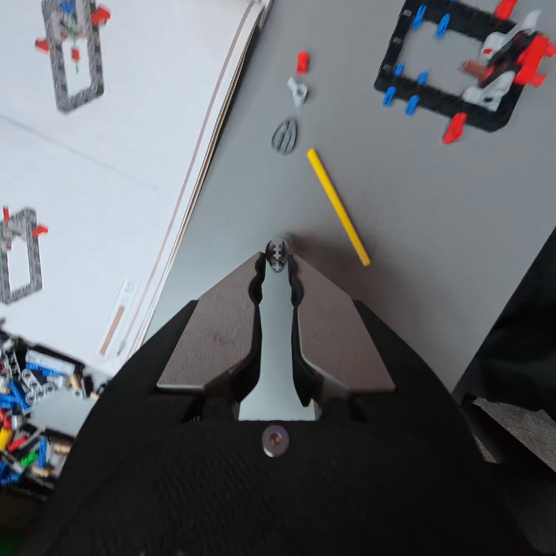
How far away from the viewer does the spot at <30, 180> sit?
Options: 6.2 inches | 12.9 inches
6.2 inches
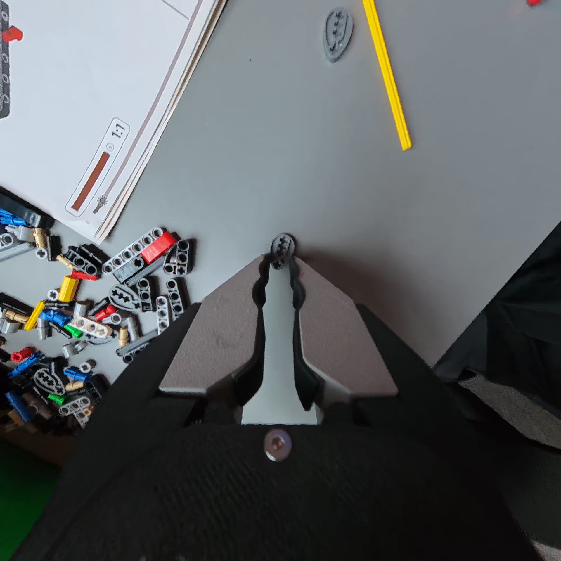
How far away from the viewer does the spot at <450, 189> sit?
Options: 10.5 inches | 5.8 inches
5.8 inches
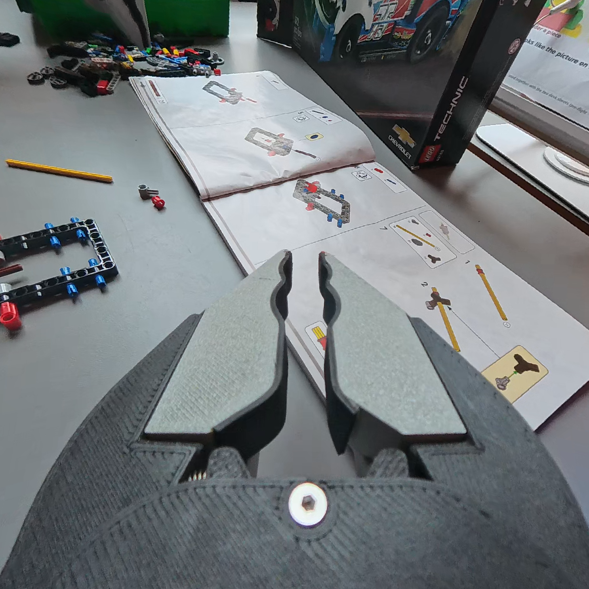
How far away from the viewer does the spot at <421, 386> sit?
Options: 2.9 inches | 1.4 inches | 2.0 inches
2.9 inches
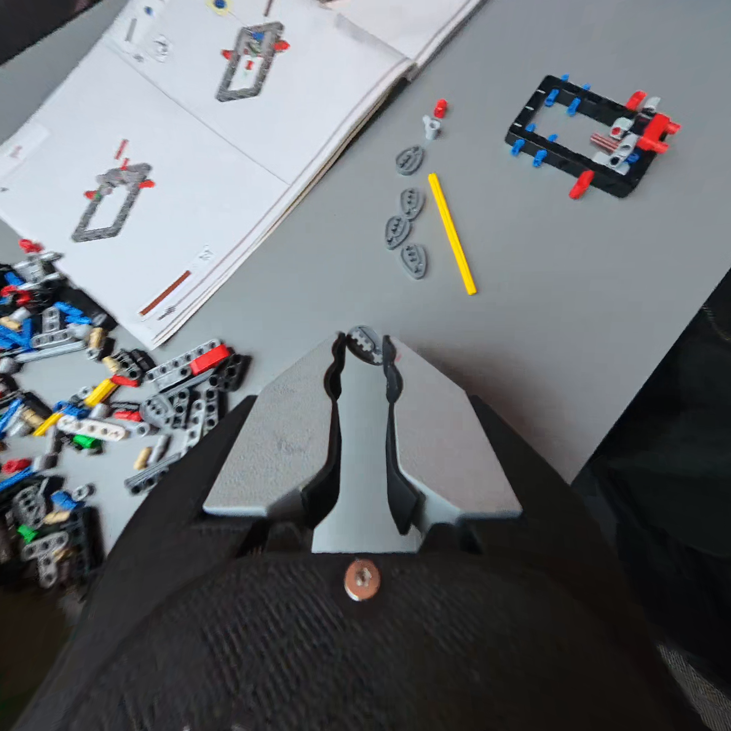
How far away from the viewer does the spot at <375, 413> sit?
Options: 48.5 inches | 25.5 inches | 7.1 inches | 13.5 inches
7.1 inches
